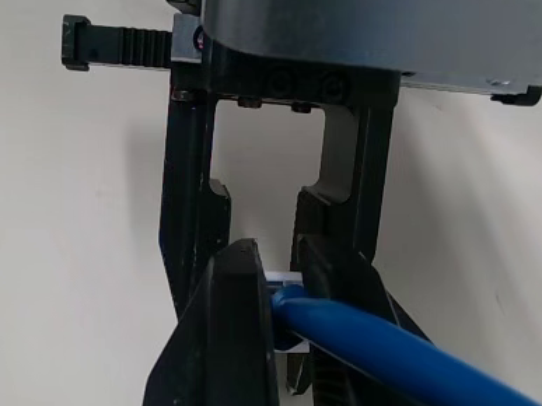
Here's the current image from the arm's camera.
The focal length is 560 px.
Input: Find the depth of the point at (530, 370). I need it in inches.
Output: ~6.9 inches.
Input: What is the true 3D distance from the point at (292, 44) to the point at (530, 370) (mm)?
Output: ~147 millimetres.
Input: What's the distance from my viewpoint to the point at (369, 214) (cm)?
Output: ~12.1 centimetres.
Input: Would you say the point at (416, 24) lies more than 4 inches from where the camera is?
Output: Nope.
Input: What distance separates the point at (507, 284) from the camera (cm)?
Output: ~18.9 centimetres.
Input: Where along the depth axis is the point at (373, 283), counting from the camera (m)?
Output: ~0.078 metres.
